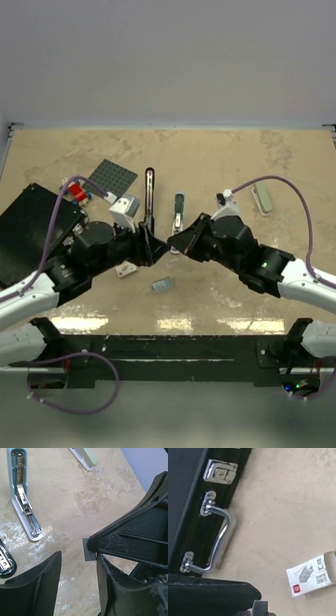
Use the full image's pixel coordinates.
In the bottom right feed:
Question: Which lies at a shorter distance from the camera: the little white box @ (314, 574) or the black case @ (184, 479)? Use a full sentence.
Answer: Measured from the camera, the closer of the little white box @ (314, 574) and the black case @ (184, 479) is the little white box.

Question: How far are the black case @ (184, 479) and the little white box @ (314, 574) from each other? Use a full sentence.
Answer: A straight line from the black case @ (184, 479) to the little white box @ (314, 574) would be 220 mm long.

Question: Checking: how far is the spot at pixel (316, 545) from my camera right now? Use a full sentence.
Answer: The photo places the spot at pixel (316, 545) at a depth of 353 mm.

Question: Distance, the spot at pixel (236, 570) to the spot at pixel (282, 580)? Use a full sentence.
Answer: The direct distance between the spot at pixel (236, 570) and the spot at pixel (282, 580) works out to 90 mm.

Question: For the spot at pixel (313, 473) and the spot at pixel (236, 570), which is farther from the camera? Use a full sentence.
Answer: Between the spot at pixel (313, 473) and the spot at pixel (236, 570), the greater distance from the camera belongs to the spot at pixel (236, 570).

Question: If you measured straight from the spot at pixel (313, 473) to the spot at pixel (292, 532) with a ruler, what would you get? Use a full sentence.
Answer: Measured in 3D, the distance from the spot at pixel (313, 473) to the spot at pixel (292, 532) is 66 mm.

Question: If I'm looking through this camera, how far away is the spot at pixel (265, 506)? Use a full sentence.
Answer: The z-distance from the camera to the spot at pixel (265, 506) is 420 mm.

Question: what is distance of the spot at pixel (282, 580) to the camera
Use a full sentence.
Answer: The distance between the lens and the spot at pixel (282, 580) is 389 mm.

